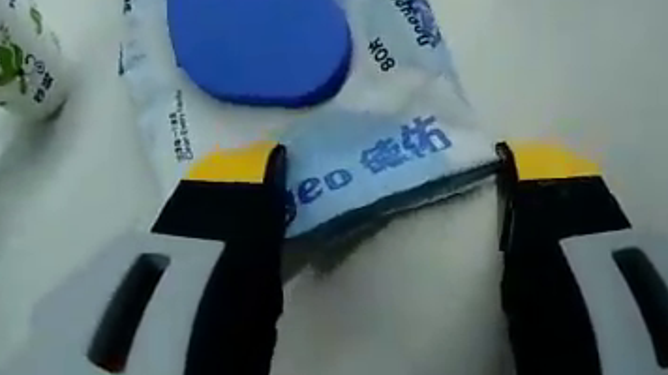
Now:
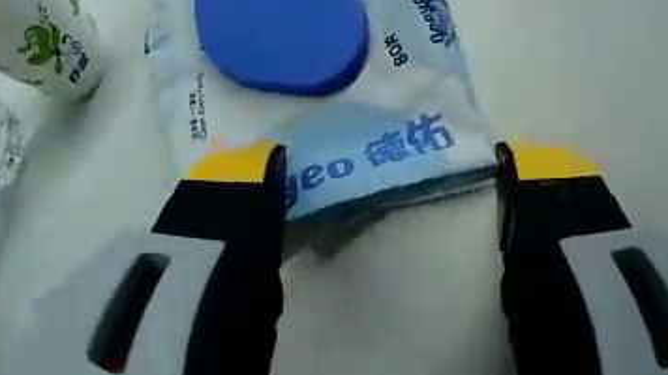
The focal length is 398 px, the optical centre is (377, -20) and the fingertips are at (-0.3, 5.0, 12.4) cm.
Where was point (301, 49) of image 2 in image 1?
[280, 57]
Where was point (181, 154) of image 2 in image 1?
[166, 176]
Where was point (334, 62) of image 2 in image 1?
[318, 73]
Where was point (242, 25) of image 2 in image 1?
[218, 36]
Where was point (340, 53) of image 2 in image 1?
[323, 63]
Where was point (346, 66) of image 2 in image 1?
[330, 76]
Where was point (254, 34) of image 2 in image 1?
[230, 45]
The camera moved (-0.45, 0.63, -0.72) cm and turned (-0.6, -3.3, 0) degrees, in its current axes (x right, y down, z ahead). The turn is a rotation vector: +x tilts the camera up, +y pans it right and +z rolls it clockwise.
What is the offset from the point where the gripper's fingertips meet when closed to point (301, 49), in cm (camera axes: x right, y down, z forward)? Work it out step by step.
In image 1: (280, 57)
Lens distortion: too large to triangulate
Depth ≈ 14.9 cm
Right of the camera = (x - centre x) × depth / focal length = (301 - 377) × 14.9 / 398 = -2.8 cm
Down from the camera = (y - centre y) × depth / focal length = (49 - (-20)) × 14.9 / 398 = 2.6 cm
Offset = (right, down, depth) - fingertips = (-2.8, 2.6, 14.9) - (-0.3, 5.0, 12.4) = (-2.5, -2.4, 2.5) cm
Between the fingers? no
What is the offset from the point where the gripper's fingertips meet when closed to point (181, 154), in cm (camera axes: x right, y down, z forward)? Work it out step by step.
In image 1: (166, 176)
Lens distortion: too large to triangulate
Depth ≈ 13.8 cm
Right of the camera ≈ -8.1 cm
Down from the camera ≈ 7.2 cm
Offset = (right, down, depth) - fingertips = (-8.1, 7.2, 13.8) - (-0.3, 5.0, 12.4) = (-7.8, 2.2, 1.4) cm
Between the fingers? no
